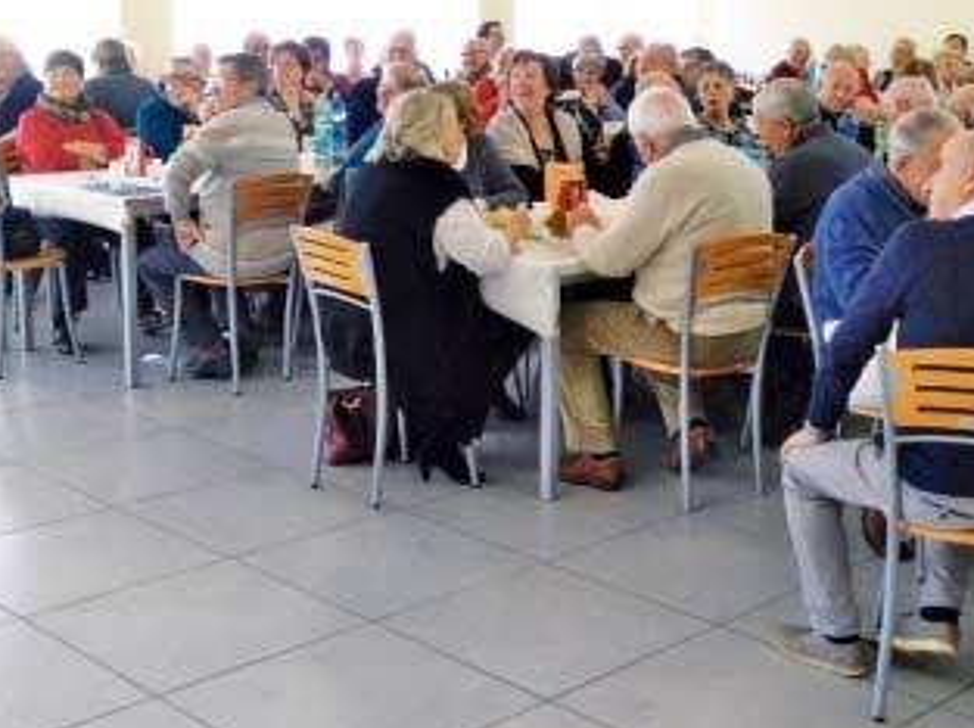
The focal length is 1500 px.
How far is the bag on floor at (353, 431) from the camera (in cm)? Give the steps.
Endpoints: (351, 388), (351, 466)
Physical size ≈ 22.8 cm
Size in pixels = 466 − 388 = 78 px
Depth = focal length × physical size / size in pixels = 1500 × 22.8 / 78 = 438.5 cm
